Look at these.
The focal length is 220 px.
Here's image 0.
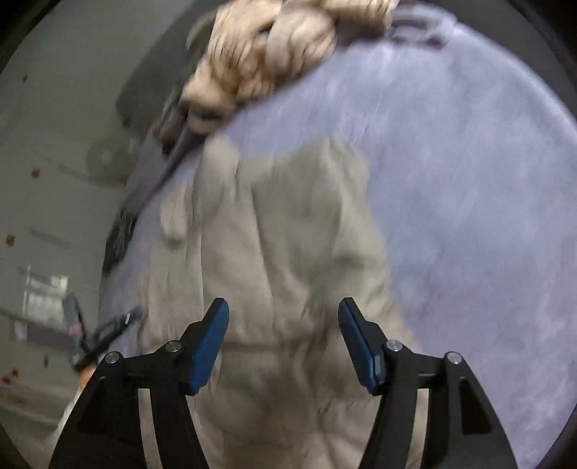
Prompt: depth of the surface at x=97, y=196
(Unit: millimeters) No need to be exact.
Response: 1571 millimeters

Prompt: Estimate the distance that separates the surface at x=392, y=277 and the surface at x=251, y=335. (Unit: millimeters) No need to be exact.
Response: 120 millimeters

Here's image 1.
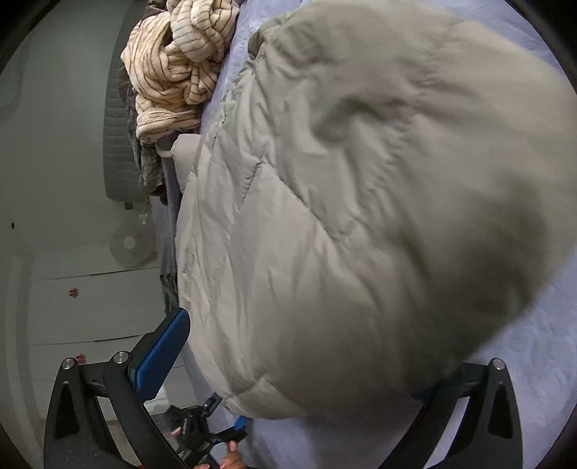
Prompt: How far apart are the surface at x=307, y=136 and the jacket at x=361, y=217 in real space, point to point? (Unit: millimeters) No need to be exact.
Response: 36 millimeters

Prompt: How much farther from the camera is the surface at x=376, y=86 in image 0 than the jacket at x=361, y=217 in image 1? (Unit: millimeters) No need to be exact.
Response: 132 millimeters

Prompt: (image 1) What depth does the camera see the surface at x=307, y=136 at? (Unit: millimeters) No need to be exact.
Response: 72 millimeters

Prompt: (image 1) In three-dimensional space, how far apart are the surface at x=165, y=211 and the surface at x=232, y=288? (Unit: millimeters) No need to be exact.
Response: 882 millimeters

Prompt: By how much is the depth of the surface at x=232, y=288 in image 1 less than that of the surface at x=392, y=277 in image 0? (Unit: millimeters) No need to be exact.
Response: 23 millimeters

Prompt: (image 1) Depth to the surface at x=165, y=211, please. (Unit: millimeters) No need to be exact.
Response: 847 millimeters

